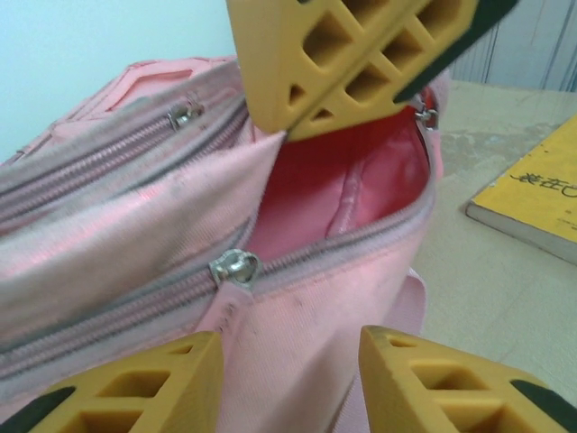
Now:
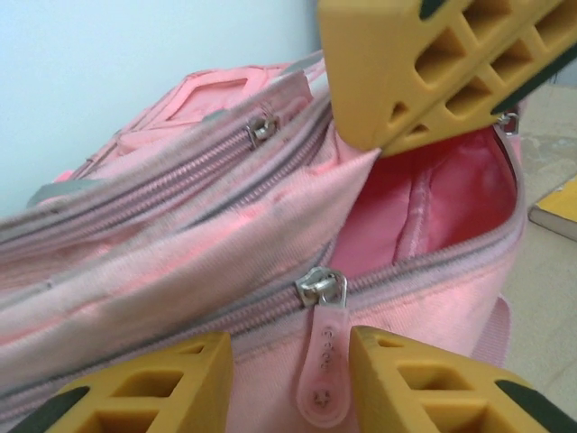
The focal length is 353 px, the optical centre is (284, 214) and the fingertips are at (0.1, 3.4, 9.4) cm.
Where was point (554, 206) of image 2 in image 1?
[488, 201]
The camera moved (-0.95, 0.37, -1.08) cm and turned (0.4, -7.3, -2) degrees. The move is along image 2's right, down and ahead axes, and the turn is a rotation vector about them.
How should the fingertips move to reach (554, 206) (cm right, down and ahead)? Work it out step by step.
Same point in image 1: (488, 201)
Lens distortion: small
With the camera's turn undone = (488, 201) rotated by (-0.4, 7.3, 2) degrees = (553, 211)
Parallax in y = 211 − 206 = 5 px, too small to triangulate
Estimated depth ≈ 24.6 cm
Right of the camera ≈ 19.1 cm
Down from the camera ≈ -0.6 cm
From the fingertips = (right, down, depth) − fingertips = (19.1, -0.6, 24.6) − (0.1, 3.4, 9.4) = (19.0, -4.0, 15.2) cm
If I closed now, would that point be between the fingertips? no
